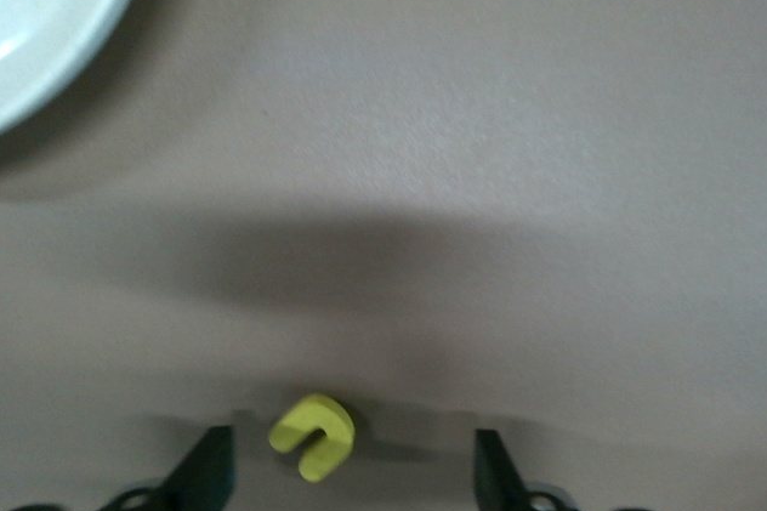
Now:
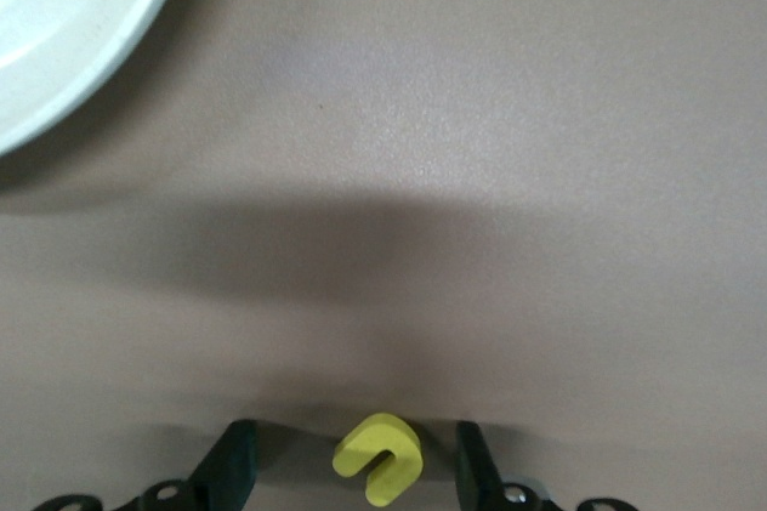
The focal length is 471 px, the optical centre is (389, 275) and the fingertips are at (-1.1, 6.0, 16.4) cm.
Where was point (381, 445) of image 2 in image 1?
[313, 423]
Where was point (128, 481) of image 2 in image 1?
[120, 469]
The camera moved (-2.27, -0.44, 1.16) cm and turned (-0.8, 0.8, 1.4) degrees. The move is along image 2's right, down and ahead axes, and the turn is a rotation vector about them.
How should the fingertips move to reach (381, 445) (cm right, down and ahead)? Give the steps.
In image 1: (313, 423)
Lens distortion: small
Without the rotation = (313, 423) rotated by (0.8, -0.8, -1.4) degrees = (310, 418)
Disparity in x = 310 - 381 = -71 px
Pixels from centre = 310 - 389 = -79 px
Depth = (focal length * move right - pixels from centre * move ahead) / disparity = (471 * (-2.27) - (-79) * 1.16) / (-71) = (-1069.17 - (-91.64)) / (-71) = -977.53 / (-71) = 13.8 cm
Right of the camera = (x - centre x) * depth / focal length = (381 - 389) * 13.8 / 471 = -0.2 cm
Down from the camera = (y - centre y) * depth / focal length = (445 - 275) * 13.8 / 471 = 5.0 cm
From the fingertips = (right, down, depth) - fingertips = (-0.2, 5.0, 13.8) - (-1.1, 6.0, 16.4) = (0.9, -1.0, -2.6) cm
Would the fingertips close on that exact spot? maybe
